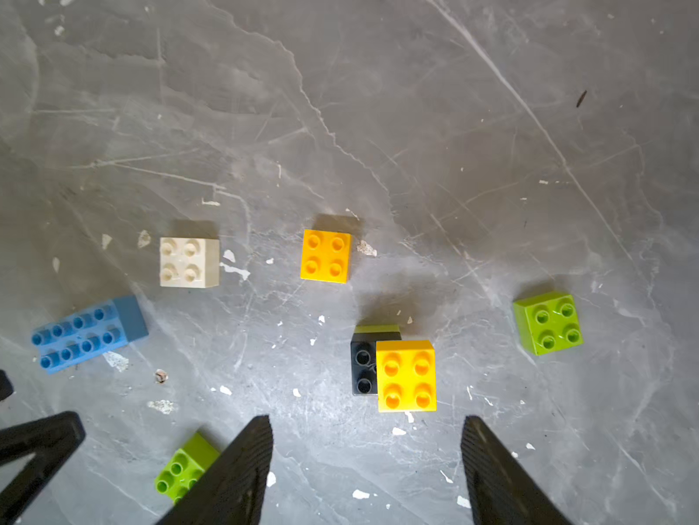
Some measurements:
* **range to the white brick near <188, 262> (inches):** 8.1
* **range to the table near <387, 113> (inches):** 8.3
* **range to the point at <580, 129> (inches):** 7.9
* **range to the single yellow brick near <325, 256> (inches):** 7.8
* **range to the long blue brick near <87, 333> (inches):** 8.4
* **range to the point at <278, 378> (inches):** 8.8
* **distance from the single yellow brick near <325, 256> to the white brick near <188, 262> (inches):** 3.7
